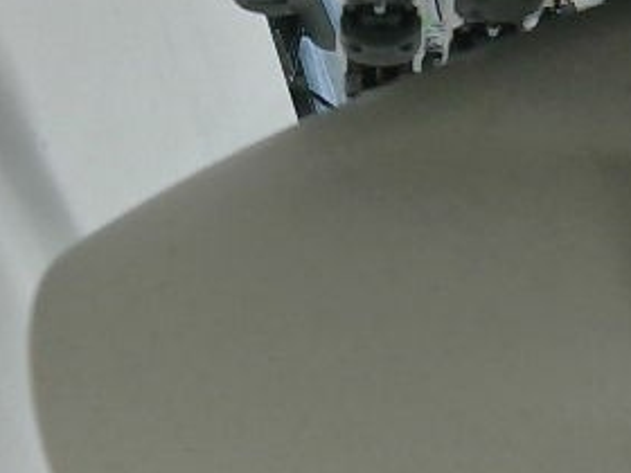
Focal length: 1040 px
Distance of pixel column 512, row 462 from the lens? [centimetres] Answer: 10.9 centimetres
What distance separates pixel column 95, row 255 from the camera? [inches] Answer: 5.4 inches
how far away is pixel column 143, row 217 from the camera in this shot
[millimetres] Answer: 137 millimetres
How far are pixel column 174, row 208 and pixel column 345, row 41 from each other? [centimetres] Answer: 4.0 centimetres
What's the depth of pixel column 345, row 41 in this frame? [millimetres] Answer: 155 millimetres
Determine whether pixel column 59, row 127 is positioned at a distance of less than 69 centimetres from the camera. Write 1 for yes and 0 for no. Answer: 1
